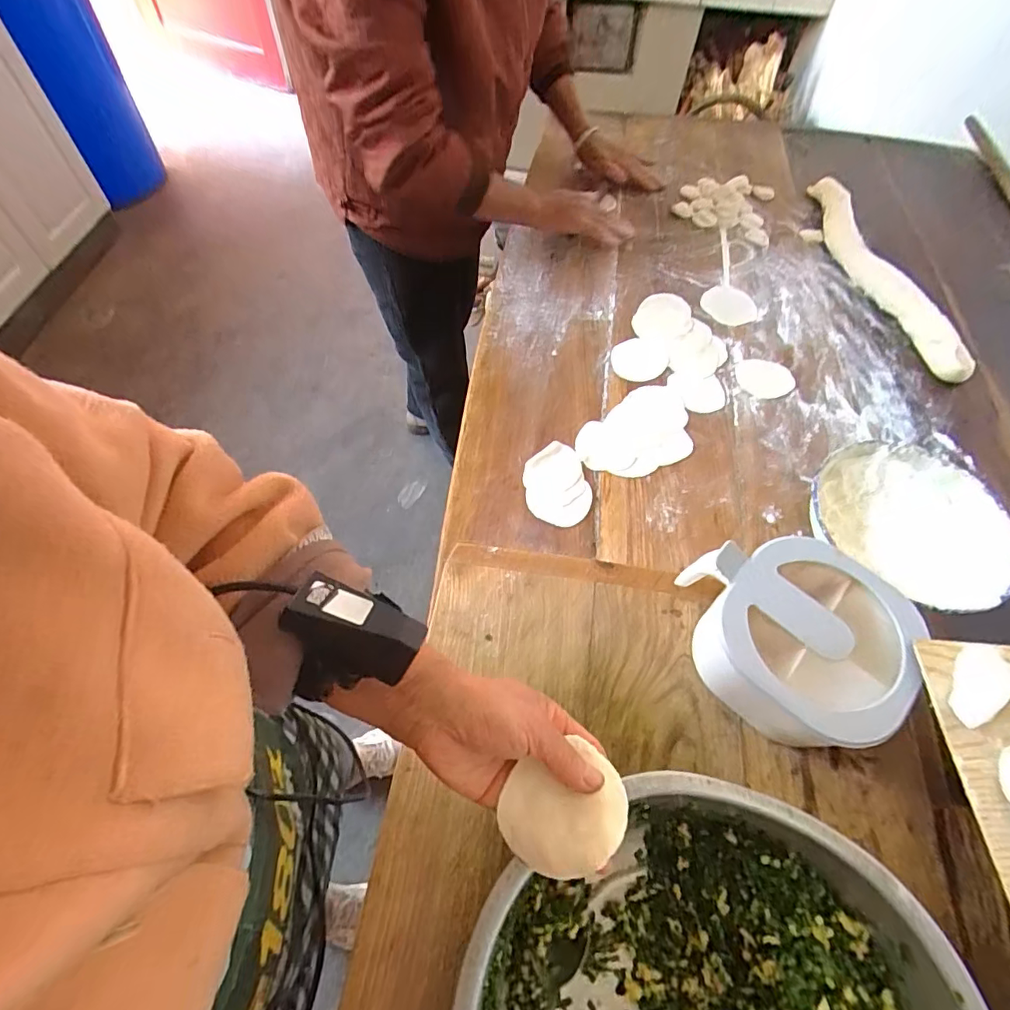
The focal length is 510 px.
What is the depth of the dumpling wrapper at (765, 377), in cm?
67.9
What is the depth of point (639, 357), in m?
0.681
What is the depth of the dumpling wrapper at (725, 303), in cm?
74.7
